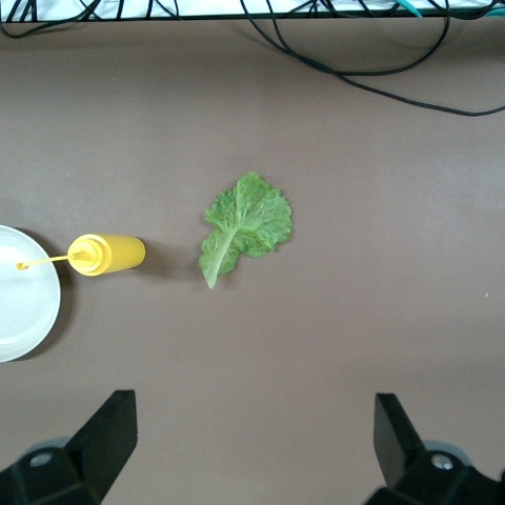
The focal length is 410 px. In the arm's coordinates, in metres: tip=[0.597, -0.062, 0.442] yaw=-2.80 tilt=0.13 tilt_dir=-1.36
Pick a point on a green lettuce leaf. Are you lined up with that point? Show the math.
Green lettuce leaf: pixel (251, 215)
Going straight down, the gripper lands at: (270, 298)
Error right in the picture: about -0.025 m
Error up in the picture: about 0.123 m
Picture right, in the arm's axes = (cos(yaw), sin(yaw)) = (cos(-2.80), sin(-2.80)) = (-0.942, -0.335)
Picture up, in the arm's axes = (-sin(yaw), cos(yaw)) = (0.335, -0.942)
Move = error right * picture right + error up * picture up = -0.025 * (-0.942, -0.335) + 0.123 * (0.335, -0.942) = (0.065, -0.107) m
Goal = tip + move = (0.597, -0.062) + (0.065, -0.107) = (0.662, -0.169) m
Distance to move = sqrt(0.065^2 + (-0.107)^2) = 0.125 m
Lined up (within 0.02 m)? 0.125 >= 0.02, so no
